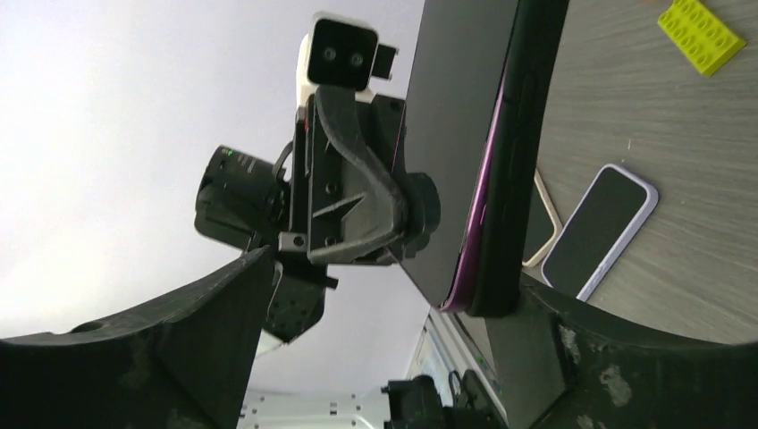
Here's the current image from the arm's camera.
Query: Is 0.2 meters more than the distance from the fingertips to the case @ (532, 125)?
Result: Yes
